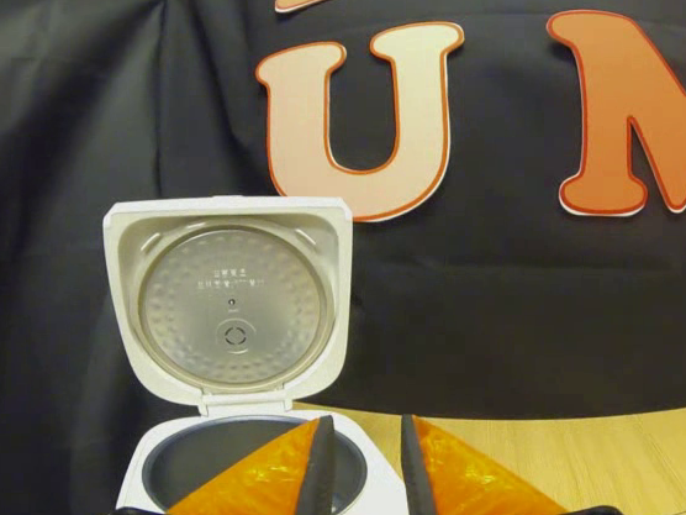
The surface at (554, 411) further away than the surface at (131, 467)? yes
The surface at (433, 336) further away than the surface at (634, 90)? yes
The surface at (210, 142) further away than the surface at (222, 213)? yes
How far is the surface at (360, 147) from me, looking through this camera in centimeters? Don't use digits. fifty-three centimetres
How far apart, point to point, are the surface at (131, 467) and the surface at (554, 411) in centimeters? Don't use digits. fifty-eight centimetres
